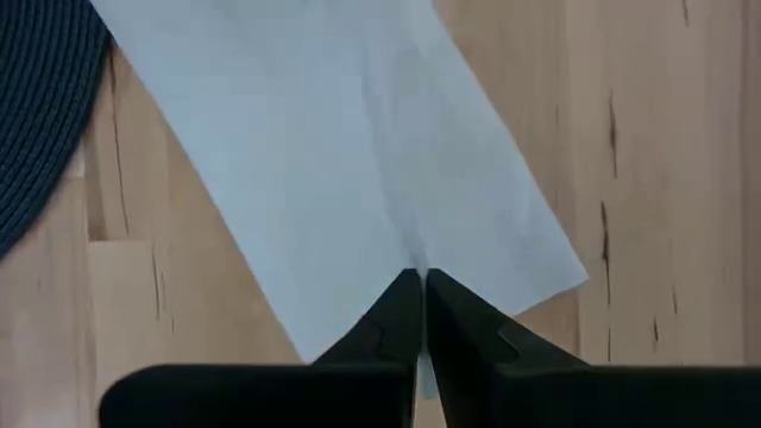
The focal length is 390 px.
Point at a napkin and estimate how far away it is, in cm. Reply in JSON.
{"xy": [344, 153], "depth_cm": 16.4}
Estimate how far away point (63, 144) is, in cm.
18.2
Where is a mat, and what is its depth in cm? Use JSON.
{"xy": [42, 130], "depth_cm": 18.3}
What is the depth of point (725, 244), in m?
0.15
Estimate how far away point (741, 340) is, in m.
0.15
